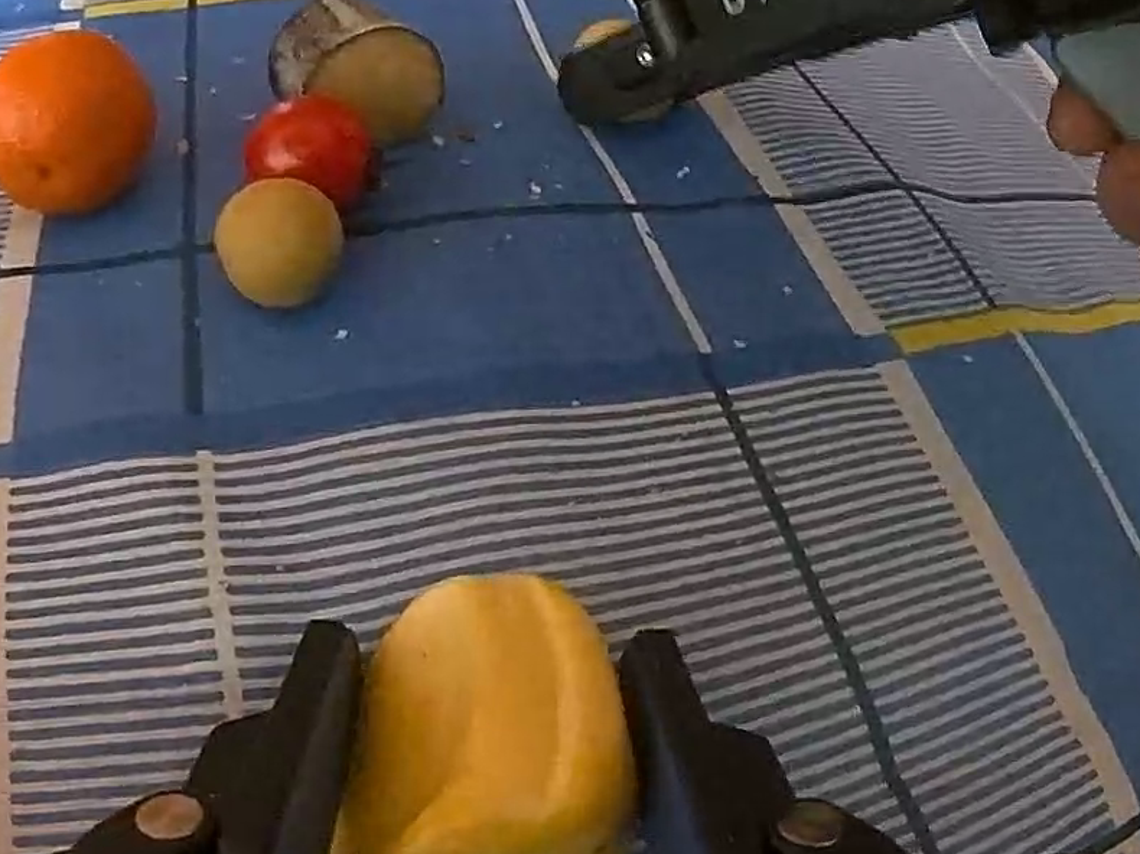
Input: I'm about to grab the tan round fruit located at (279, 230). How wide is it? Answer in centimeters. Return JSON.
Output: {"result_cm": 2.3}
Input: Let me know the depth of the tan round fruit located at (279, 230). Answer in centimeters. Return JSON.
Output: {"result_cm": 15.2}
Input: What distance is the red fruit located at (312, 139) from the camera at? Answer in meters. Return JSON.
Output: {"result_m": 0.166}
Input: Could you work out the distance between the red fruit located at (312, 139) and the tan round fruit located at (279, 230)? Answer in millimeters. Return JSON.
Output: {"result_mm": 26}
